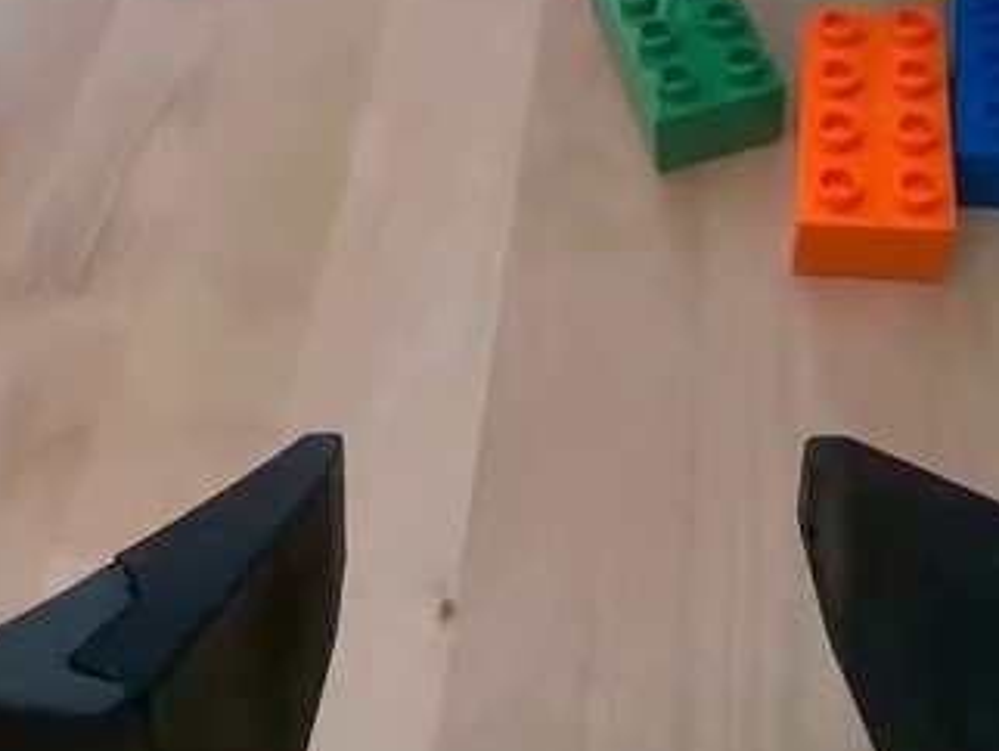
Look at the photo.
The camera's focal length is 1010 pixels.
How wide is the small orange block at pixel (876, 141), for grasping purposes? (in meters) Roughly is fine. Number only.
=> 0.03
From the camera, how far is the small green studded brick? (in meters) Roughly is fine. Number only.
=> 0.24
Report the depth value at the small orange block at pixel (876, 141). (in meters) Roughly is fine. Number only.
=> 0.22
